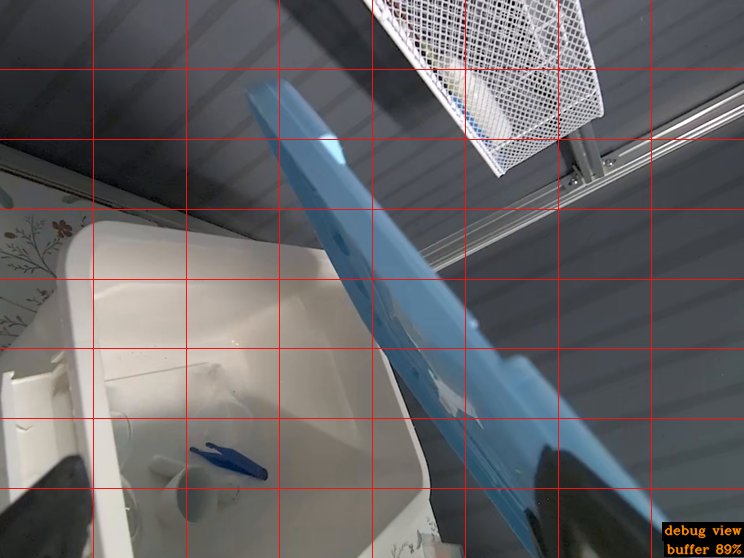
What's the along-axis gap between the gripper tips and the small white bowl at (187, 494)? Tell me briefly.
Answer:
Still 18.8 cm.
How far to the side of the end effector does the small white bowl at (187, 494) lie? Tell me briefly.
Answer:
10.5 cm left, approximately.
